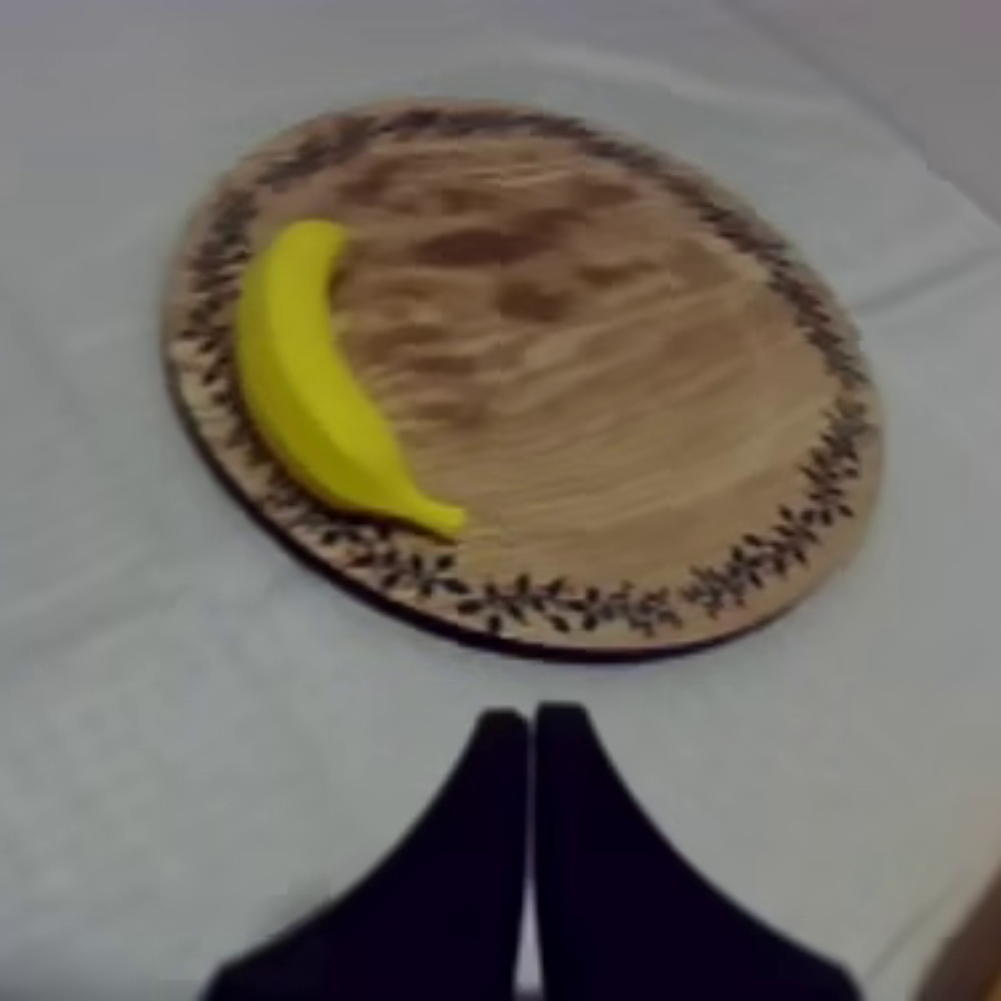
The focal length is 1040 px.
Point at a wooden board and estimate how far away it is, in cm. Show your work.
Pixel: (602, 342)
Endpoints: (181, 251), (869, 509)
Size in pixels = √((869 − 181)² + (509 − 251)²) = 735 px
True size ≈ 29.4 cm
Distance from the camera = focal length × true size / size in pixels = 1040 × 29.4 / 735 = 41.6 cm
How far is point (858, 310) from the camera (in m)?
0.50
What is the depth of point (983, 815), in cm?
35.8
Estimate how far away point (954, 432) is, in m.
0.47
